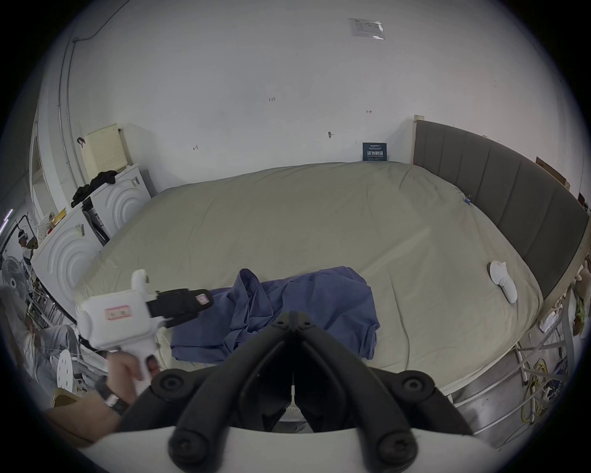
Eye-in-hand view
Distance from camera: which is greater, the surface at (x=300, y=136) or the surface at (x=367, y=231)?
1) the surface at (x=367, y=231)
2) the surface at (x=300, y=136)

2) the surface at (x=300, y=136)

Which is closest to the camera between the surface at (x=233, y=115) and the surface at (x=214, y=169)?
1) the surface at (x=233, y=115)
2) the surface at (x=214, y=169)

1) the surface at (x=233, y=115)

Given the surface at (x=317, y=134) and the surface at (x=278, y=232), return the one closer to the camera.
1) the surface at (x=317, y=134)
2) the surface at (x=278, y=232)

2) the surface at (x=278, y=232)

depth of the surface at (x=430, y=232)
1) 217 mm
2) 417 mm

2) 417 mm

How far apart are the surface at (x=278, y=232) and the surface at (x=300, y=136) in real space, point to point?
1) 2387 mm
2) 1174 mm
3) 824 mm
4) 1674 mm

3) 824 mm

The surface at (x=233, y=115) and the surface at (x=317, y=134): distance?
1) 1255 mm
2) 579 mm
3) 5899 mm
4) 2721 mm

2) 579 mm

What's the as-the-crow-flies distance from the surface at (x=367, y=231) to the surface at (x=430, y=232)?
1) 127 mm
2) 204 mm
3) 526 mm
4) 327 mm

2) 204 mm

